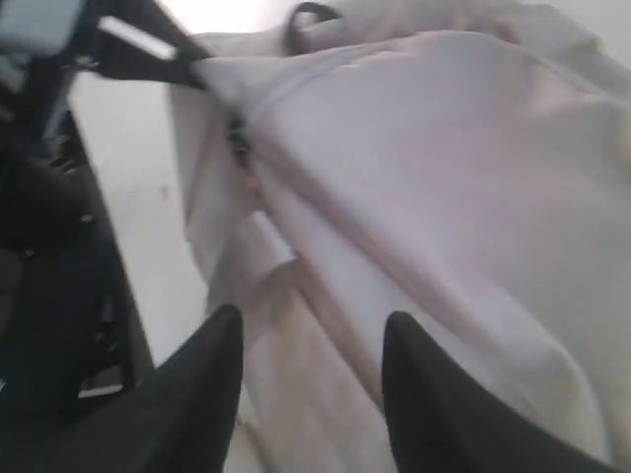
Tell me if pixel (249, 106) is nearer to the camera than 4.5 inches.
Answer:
No.
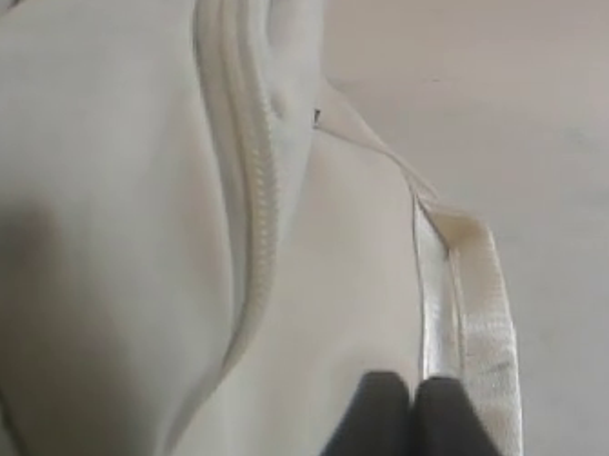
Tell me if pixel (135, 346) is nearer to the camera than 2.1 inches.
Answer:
No.
